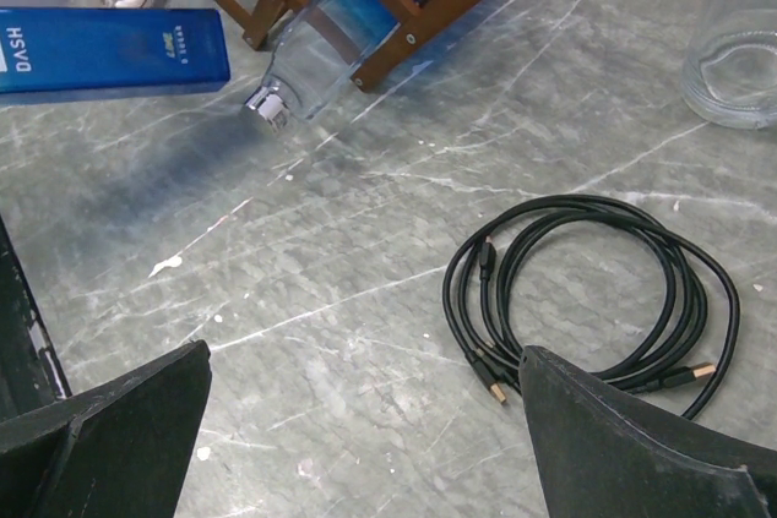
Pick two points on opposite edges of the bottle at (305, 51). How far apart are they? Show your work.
True size ≈ 5.9 cm
Endpoints: (284, 32), (344, 85)
Apparent size = √((344 − 284)² + (85 − 32)²) = 80 px
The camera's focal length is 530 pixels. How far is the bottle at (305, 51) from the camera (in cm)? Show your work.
Distance = focal length × true size / apparent size = 530 × 5.9 / 80 = 39.1 cm
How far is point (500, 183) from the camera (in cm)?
42.4
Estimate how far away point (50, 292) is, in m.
0.49
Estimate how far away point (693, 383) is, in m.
0.32
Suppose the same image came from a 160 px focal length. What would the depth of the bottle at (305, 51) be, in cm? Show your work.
Distance = focal length × true size / apparent size = 160 × 5.9 / 80 = 11.8 cm
